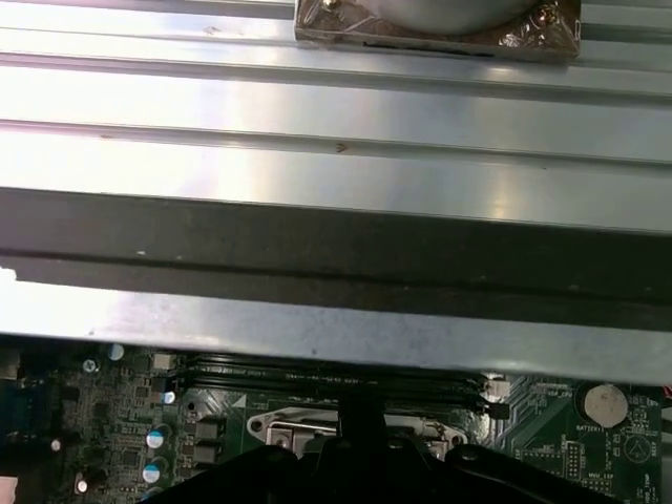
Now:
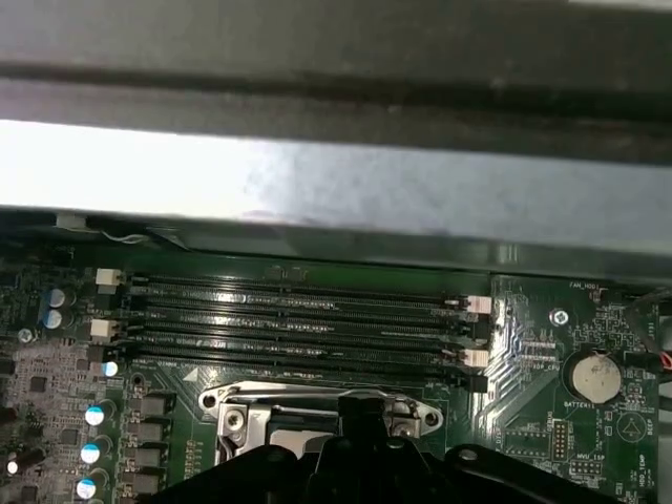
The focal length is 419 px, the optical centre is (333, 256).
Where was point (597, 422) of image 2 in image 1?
[607, 444]
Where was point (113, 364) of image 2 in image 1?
[172, 393]
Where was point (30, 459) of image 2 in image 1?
[96, 479]
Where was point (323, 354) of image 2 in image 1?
[360, 383]
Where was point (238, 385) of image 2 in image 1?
[283, 411]
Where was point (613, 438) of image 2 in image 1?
[621, 458]
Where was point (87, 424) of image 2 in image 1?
[146, 447]
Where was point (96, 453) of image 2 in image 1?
[155, 473]
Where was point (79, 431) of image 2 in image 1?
[138, 452]
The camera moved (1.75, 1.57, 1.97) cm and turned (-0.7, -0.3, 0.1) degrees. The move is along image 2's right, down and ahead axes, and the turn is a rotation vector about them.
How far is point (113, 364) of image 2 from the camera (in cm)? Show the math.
In image 1: (172, 393)
Lens distortion: small
Without the rotation = (172, 393) rotated by (0.7, 0.3, -0.1) degrees = (175, 387)
Parallax in x = 175 - 113 = 62 px
Pixels from centre = 175 - 333 = -158 px
Depth = (focal length · move right - pixels from centre · move ahead) / parallax = (419 · 1.75 - (-158) · 1.97) / 62 = (733.25 - (-311.26)) / 62 = 1044.51 / 62 = 16.8 cm
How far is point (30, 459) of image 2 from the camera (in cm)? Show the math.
In image 1: (96, 479)
Lens distortion: small
Without the rotation = (96, 479) rotated by (0.7, 0.3, -0.1) degrees = (101, 472)
Parallax in x = 101 - 30 = 71 px
Pixels from centre = 101 - 333 = -232 px
Depth = (focal length · move right - pixels from centre · move ahead) / parallax = (419 · 1.75 - (-232) · 1.97) / 71 = (733.25 - (-457.04)) / 71 = 1190.29 / 71 = 16.8 cm
